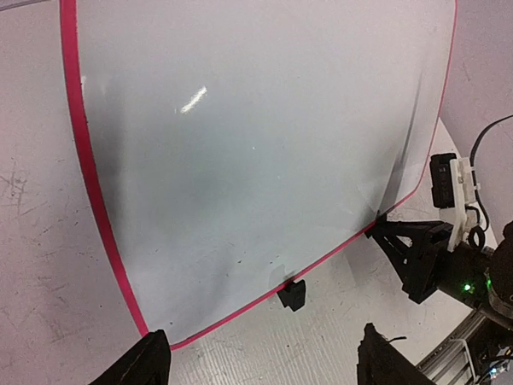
(1) How far do I need to slide sideways to line up with the small black clip near (291,294), in m? Roughly is fine.
Solution: right 0.02 m
(2) How far does the small black clip near (291,294) lie from the point of view of this shot, in m? Roughly is fine.
Solution: 0.24 m
